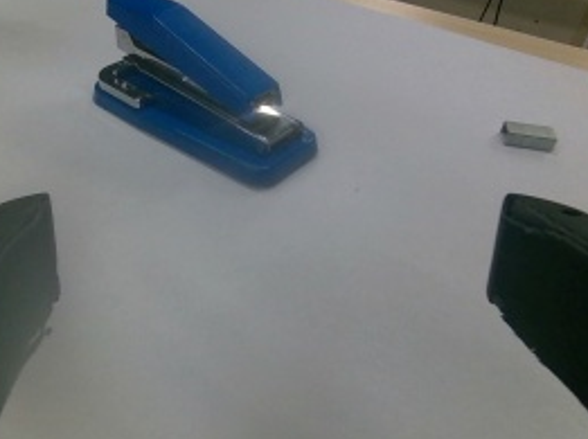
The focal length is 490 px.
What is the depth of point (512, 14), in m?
1.298
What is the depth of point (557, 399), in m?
0.150
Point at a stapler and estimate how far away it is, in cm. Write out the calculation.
Pixel: (190, 91)
Endpoints: (175, 144), (228, 42)
Apparent span = √((228 − 175)² + (144 − 42)²) = 115 px
Real span ≈ 5.7 cm
Depth = focal length × real span / apparent span = 490 × 5.7 / 115 = 24.3 cm
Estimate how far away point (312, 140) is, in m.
0.245
